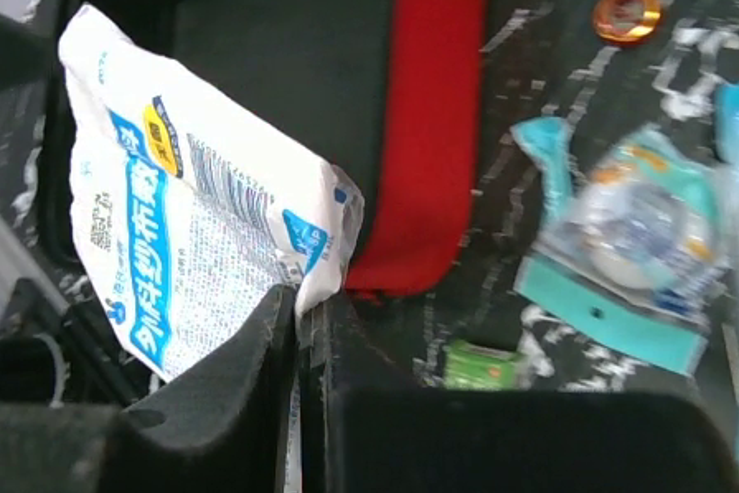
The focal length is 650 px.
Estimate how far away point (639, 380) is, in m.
0.27
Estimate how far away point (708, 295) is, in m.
0.25
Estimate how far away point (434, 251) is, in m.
0.30
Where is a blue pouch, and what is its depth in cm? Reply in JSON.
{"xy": [624, 264], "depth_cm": 26.2}
